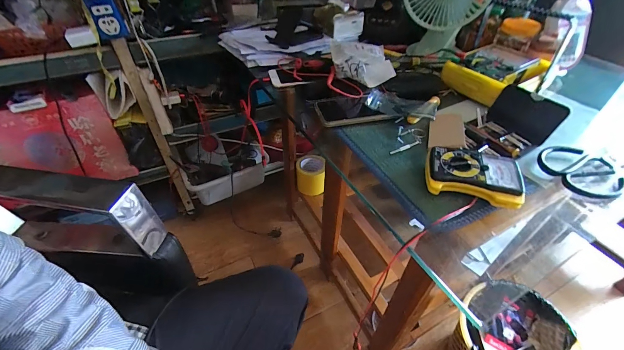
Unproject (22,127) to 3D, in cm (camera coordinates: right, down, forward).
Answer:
(-74.0, -12.3, 74.2)

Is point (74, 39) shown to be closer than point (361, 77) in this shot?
No

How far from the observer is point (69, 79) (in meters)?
0.723

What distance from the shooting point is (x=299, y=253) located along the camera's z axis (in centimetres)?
107.0

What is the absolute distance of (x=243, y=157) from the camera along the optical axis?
1.128 m

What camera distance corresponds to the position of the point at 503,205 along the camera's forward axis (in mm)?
368

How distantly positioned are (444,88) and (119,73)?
0.776 meters

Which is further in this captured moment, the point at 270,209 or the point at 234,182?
the point at 270,209

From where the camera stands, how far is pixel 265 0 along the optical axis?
80.4cm

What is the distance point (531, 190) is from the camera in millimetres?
402

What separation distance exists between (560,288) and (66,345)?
1.339 meters

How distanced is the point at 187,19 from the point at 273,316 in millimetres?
816

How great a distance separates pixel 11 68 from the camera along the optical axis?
0.637 metres

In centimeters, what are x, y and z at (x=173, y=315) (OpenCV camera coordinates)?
(-21.9, 22.3, 46.0)

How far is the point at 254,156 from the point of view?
107.0cm

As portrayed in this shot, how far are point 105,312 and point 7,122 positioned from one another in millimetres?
701

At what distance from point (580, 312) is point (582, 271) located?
15.3cm

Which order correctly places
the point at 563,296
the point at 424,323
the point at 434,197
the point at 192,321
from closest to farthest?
the point at 434,197
the point at 192,321
the point at 424,323
the point at 563,296

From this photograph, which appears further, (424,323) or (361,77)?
(424,323)

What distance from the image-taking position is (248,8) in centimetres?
84.6

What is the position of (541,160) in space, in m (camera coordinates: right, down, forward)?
(0.344, -0.022, 0.437)

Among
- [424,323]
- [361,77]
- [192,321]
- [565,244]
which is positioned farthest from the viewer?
[565,244]

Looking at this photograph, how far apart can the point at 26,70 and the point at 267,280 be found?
710 mm
